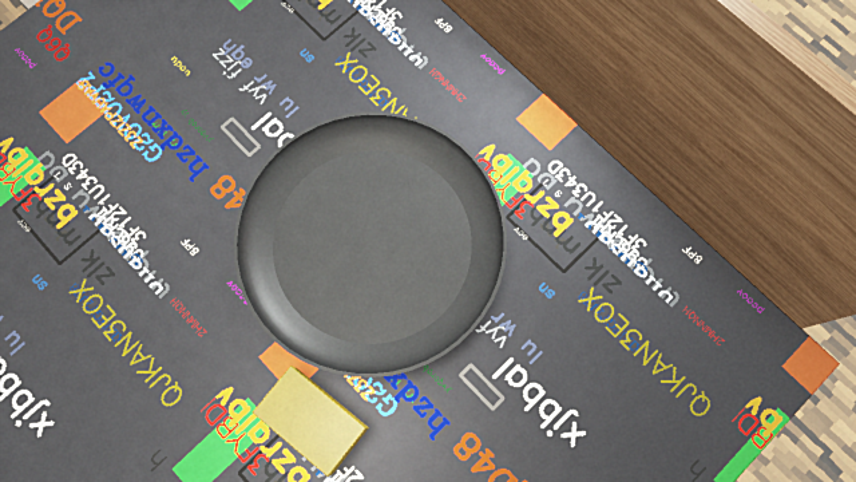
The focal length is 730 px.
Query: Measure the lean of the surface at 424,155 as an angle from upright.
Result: 70 degrees
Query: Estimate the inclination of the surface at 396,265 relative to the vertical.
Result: 90 degrees
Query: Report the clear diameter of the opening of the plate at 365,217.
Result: 26.4 centimeters
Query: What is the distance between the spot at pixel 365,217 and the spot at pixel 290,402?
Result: 19.9 centimeters
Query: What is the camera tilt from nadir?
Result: 14 degrees
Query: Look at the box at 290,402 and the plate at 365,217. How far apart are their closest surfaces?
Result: 0.9 centimeters
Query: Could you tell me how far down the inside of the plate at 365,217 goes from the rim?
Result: 2.3 centimeters
